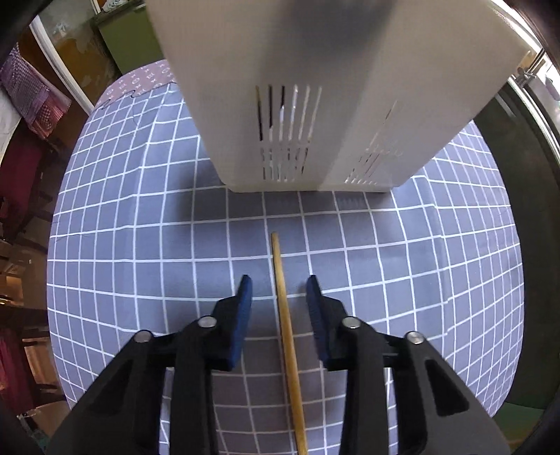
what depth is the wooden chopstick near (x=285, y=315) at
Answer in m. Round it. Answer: 0.13 metres or so.
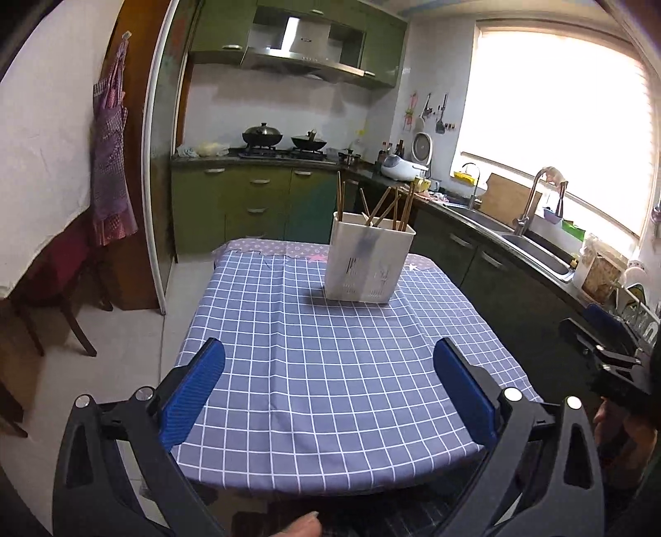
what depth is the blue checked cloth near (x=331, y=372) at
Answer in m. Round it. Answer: 0.34 metres or so.
